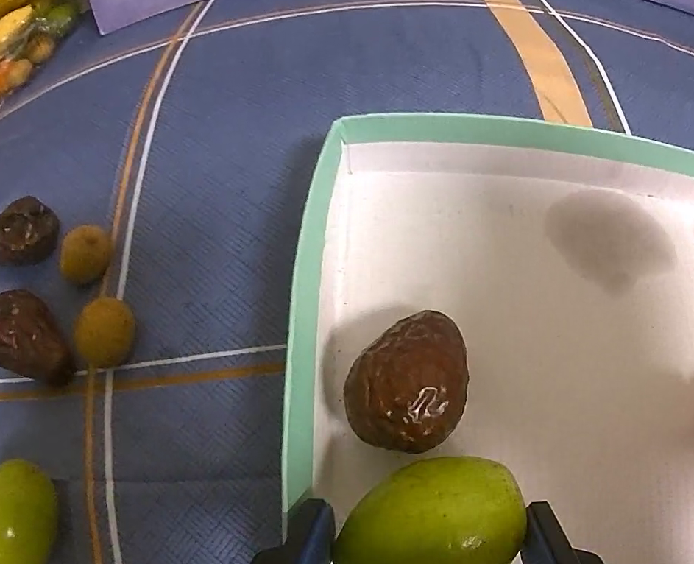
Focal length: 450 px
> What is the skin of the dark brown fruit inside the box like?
Wrinkled and shiny
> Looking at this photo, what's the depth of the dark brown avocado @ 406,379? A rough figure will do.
11 centimetres
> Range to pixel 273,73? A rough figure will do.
22 centimetres
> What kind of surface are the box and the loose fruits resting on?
They are on a surface covered by a blue cloth with white and orange stripes.
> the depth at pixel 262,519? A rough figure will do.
13 centimetres
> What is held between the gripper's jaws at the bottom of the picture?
It is a smooth green oval fruit that looks like a mango.
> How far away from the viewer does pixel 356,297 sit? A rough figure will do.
16 centimetres
